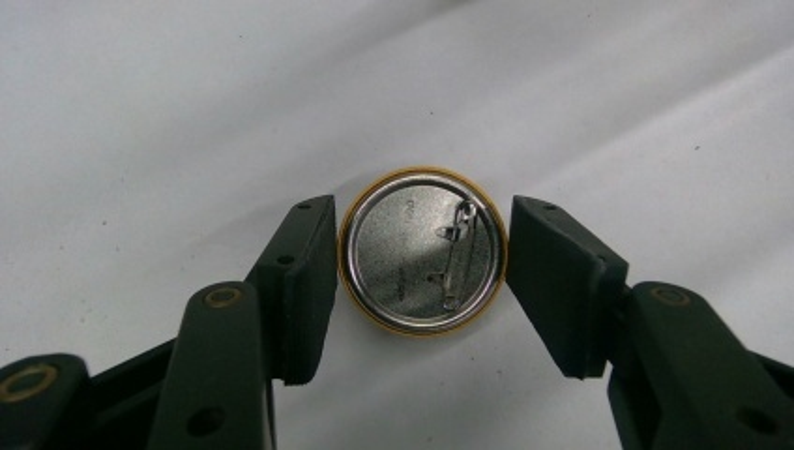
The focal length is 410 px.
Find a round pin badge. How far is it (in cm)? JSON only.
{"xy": [424, 250], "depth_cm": 10.4}
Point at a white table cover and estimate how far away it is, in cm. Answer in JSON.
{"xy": [188, 92], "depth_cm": 12.6}
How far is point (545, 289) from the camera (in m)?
0.090
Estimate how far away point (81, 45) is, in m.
0.126
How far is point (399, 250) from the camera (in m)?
0.104
